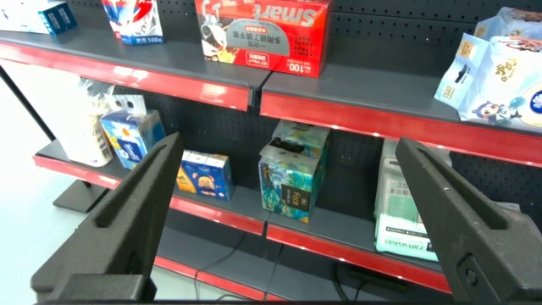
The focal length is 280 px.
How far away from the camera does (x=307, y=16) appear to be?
437 mm

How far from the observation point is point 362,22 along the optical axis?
0.607 m

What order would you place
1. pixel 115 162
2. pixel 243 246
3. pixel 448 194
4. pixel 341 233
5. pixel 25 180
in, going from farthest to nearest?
1. pixel 25 180
2. pixel 243 246
3. pixel 115 162
4. pixel 341 233
5. pixel 448 194

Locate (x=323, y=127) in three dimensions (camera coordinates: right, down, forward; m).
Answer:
(0.142, -0.080, 0.708)

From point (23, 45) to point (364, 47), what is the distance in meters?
0.740

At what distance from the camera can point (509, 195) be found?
0.771 m

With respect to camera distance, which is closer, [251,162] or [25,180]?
[251,162]

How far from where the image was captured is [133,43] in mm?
593

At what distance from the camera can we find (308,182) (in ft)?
2.039

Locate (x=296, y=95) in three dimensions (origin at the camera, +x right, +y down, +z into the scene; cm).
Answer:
(4.8, -10.4, 45.3)

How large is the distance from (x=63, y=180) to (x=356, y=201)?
4.475 feet

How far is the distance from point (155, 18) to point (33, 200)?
1193 mm

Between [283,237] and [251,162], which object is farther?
[251,162]

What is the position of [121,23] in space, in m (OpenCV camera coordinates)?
(-0.304, -0.284, 0.577)

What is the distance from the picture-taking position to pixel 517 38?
36.2cm

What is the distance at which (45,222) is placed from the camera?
3.919ft

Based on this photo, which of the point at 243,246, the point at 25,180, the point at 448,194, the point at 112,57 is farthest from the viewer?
the point at 25,180

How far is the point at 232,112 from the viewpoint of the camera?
0.858 metres

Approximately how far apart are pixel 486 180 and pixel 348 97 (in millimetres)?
603

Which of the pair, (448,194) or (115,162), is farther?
(115,162)

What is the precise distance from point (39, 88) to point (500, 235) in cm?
94.8

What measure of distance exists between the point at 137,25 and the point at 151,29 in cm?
2.6

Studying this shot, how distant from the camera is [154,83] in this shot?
0.525m
